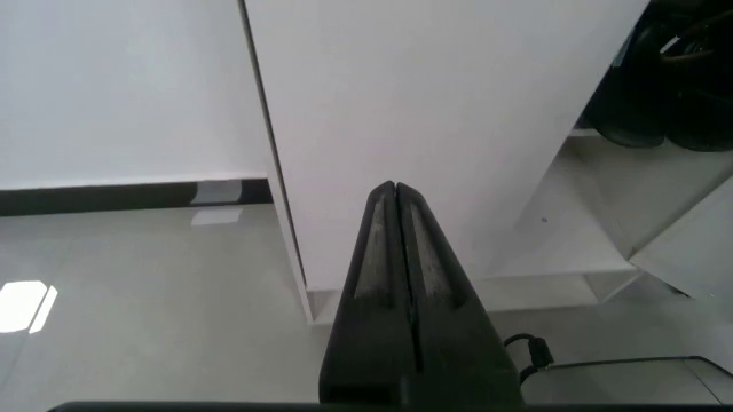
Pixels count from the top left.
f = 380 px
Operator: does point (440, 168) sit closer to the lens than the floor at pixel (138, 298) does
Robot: yes
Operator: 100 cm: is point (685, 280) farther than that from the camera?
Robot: no
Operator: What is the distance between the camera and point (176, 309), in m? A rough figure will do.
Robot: 0.59 m
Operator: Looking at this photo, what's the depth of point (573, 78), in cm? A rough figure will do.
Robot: 27 cm
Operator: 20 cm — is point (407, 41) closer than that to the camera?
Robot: no
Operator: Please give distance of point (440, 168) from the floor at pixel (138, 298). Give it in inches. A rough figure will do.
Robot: 21 in
